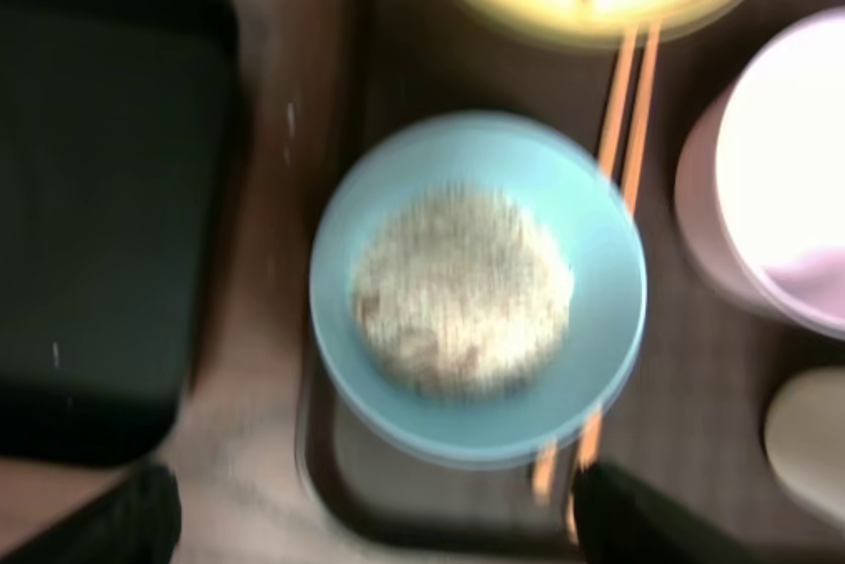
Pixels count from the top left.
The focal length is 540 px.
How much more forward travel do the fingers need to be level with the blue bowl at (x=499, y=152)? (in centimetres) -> 16.5 cm.
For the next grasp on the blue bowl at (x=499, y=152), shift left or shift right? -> Right.
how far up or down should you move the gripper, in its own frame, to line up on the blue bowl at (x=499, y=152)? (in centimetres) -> 2.6 cm up.
